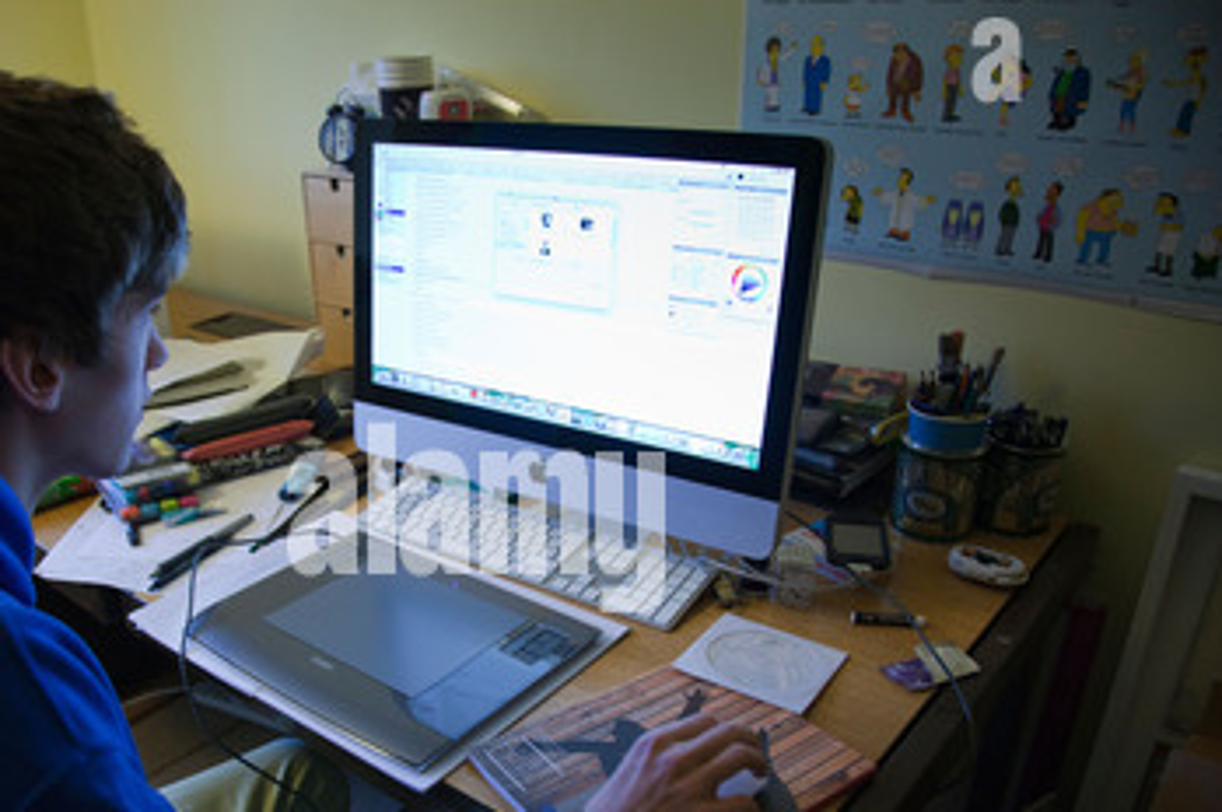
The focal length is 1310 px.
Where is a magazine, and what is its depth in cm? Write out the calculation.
Position in the image: (639, 708)
Edge pixels: (470, 757), (873, 771)
Span in pixels = sqrt((873 - 470)^2 + (771 - 757)^2) = 403 px
True span: about 33.3 cm
Distance = focal length * true span / span in pixels = 1310 * 33.3 / 403 = 108.2 cm
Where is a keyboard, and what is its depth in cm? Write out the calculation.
Position in the image: (540, 547)
Edge pixels: (372, 502), (698, 596)
Span in pixels = sqrt((698 - 372)^2 + (596 - 502)^2) = 339 px
True span: about 35.7 cm
Distance = focal length * true span / span in pixels = 1310 * 35.7 / 339 = 138.0 cm
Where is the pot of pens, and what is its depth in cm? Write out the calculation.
Position in the image: (943, 446)
Edge pixels: (926, 537), (961, 334)
Span in pixels = sqrt((961 - 926)^2 + (537 - 334)^2) = 206 px
True span: about 21.3 cm
Distance = focal length * true span / span in pixels = 1310 * 21.3 / 206 = 135.5 cm
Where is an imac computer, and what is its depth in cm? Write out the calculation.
Position in the image: (589, 316)
Edge pixels: (358, 239), (800, 383)
Span in pixels = sqrt((800 - 358)^2 + (383 - 239)^2) = 465 px
True span: about 44.8 cm
Distance = focal length * true span / span in pixels = 1310 * 44.8 / 465 = 126.2 cm
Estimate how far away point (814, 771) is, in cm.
105.8
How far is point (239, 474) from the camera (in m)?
1.600
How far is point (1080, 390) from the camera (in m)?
1.418
